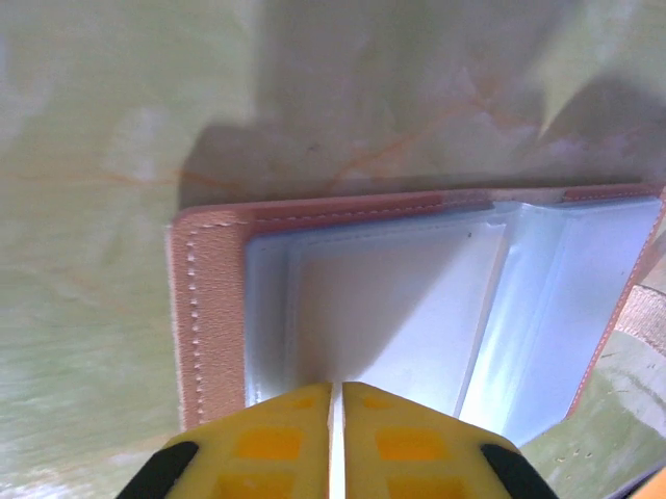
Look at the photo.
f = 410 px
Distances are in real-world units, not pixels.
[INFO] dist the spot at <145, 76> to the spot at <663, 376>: 30.2 centimeters.
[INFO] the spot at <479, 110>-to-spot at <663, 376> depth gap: 14.6 centimeters.
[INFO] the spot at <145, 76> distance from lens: 6.1 centimeters.
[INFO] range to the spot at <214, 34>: 6.2 centimeters.
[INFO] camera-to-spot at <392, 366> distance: 10.6 centimeters.
